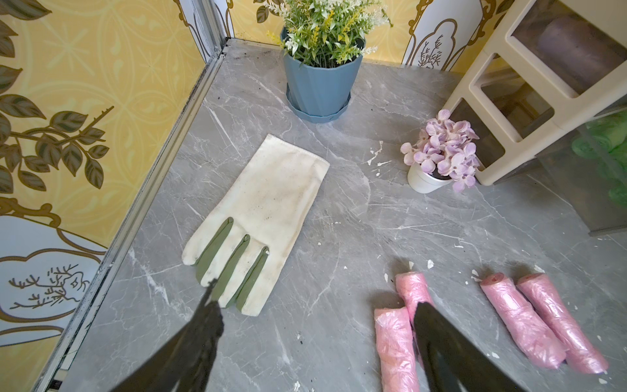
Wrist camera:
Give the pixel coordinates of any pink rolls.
(x=395, y=342)
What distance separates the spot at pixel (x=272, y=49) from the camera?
Approximately 52.6 centimeters.
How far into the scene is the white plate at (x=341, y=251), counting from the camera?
Not found.
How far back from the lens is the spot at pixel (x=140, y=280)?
Approximately 30.4 centimeters.
